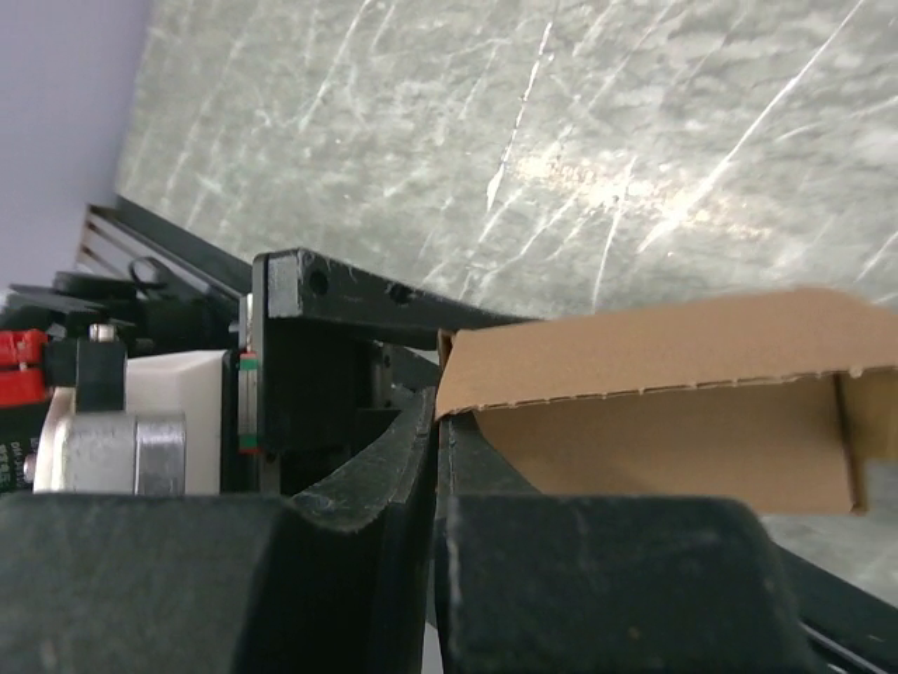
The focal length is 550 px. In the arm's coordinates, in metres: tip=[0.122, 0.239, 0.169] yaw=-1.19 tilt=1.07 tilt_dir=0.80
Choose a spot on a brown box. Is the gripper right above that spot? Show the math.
Brown box: at (752, 399)
Spot straight below the gripper: (640, 385)
Gap right in the picture ≈ 0.065 m
Gap up in the picture ≈ 0.000 m
Picture right, in the arm's axes = (cos(yaw), sin(yaw)) = (cos(-1.19), sin(-1.19)) = (0.372, -0.928)
Picture up, in the arm's axes = (-sin(yaw), cos(yaw)) = (0.928, 0.372)
Move = gap right × picture right + gap up × picture up = 0.065 × (0.372, -0.928) + 0.000 × (0.928, 0.372) = (0.024, -0.060) m
Goal = tip + move = (0.122, 0.239) + (0.024, -0.060) = (0.146, 0.179) m
Length of the move = √(0.024² + (-0.060)²) = 0.065 m
Lined up (within 0.02 m)? 0.065 ≥ 0.02, so no
